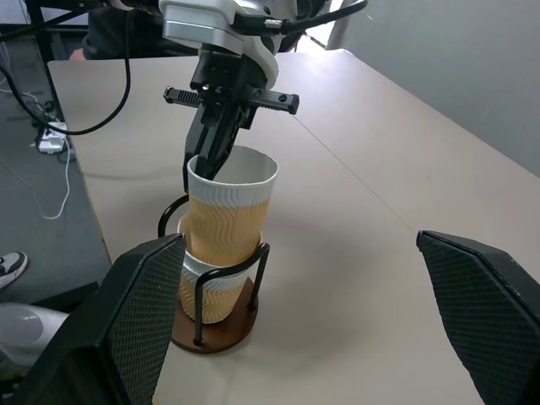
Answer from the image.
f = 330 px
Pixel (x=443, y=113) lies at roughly 88.3 cm from the camera.
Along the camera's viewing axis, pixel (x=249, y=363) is 31.6 cm out.
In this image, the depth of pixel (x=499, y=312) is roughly 6.7 cm.
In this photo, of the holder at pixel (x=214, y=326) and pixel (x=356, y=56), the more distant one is pixel (x=356, y=56).
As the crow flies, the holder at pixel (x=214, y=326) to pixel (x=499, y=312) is 28.8 cm.
